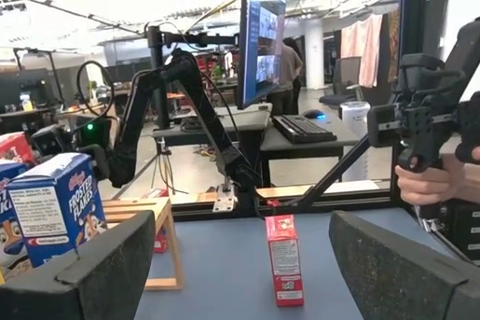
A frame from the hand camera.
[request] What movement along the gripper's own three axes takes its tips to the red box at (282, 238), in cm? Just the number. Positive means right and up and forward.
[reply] [8.1, -17.4, 26.3]
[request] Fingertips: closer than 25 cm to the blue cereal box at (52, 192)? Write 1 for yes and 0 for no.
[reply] 1
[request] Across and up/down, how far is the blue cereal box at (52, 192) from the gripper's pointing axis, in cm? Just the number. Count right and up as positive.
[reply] [-13.6, -3.9]
